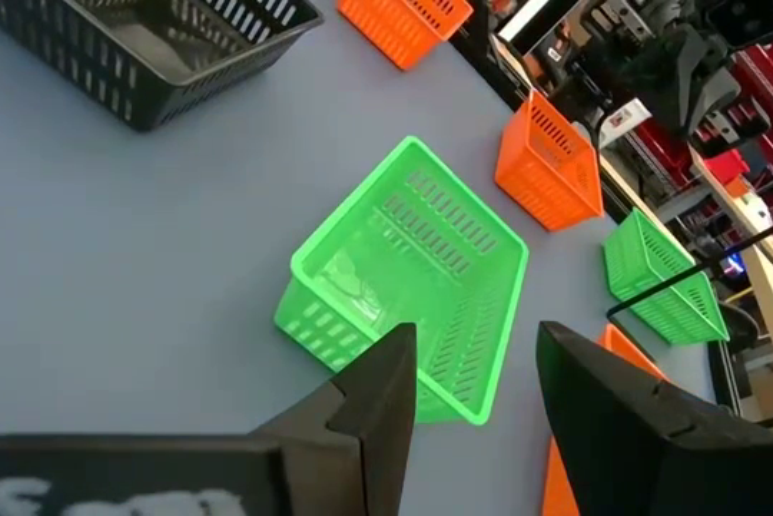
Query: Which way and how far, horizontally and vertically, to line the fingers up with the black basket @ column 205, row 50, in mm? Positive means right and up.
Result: -164, +80
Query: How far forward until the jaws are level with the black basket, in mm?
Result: 244
